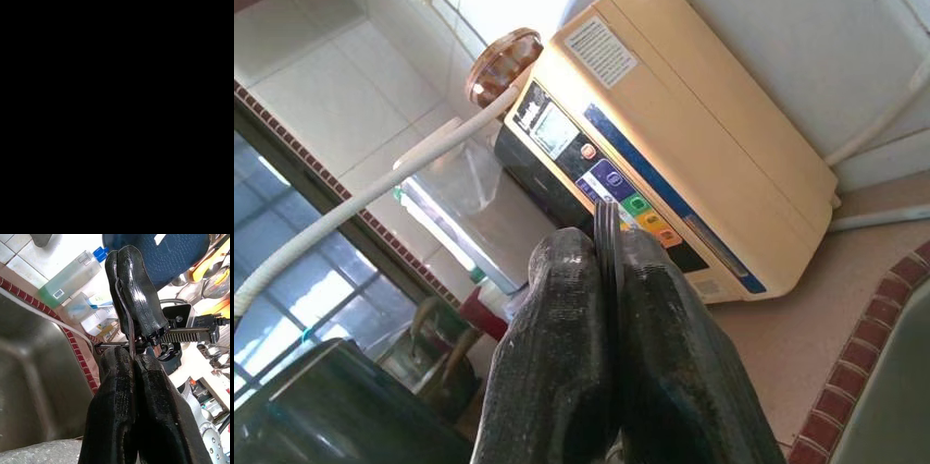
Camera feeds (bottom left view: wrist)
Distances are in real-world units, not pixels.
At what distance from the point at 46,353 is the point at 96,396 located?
50.3 centimetres

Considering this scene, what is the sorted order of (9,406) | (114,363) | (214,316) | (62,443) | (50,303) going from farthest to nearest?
(50,303) > (9,406) > (62,443) > (214,316) > (114,363)

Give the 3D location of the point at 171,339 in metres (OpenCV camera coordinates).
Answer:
(0.047, -0.008, 0.161)

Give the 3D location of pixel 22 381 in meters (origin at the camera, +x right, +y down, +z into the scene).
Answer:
(-0.237, 0.083, 0.496)

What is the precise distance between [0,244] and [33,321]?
17.3 cm

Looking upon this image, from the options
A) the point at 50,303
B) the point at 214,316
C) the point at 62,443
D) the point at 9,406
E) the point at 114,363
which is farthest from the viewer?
the point at 50,303

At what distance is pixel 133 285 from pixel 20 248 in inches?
16.12

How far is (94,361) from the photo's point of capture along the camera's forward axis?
1.879 ft

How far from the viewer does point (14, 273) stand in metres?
0.455

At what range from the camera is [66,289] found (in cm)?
50.3

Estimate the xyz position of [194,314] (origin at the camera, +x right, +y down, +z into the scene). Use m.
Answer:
(0.081, -0.035, 0.196)

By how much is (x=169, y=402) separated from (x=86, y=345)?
0.554m

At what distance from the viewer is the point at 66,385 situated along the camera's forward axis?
49.9cm

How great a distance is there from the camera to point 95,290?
0.648 m

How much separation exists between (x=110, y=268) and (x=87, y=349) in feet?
1.523

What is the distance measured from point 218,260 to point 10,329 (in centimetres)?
76.4

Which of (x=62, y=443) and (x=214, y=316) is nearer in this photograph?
(x=214, y=316)

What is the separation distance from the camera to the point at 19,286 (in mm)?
441

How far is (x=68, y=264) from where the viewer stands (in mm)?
519

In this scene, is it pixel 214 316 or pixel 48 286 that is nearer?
pixel 214 316

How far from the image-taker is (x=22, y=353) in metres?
0.524

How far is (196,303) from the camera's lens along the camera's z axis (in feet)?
3.177

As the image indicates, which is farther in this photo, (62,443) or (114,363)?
(62,443)
